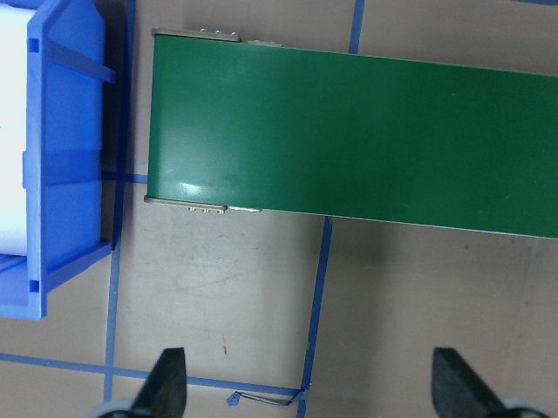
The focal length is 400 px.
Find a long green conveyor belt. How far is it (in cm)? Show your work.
Location: (260, 126)
Edges: (348, 216), (364, 57)
Size in pixels = √((364 - 348)² + (216 - 57)²) = 160 px
Actual size ≈ 14.8 cm
Distance = focal length · actual size / size in pixels = 400 · 14.8 / 160 = 37.0 cm
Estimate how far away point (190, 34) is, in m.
0.366
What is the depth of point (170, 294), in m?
0.476
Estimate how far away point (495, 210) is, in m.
0.388
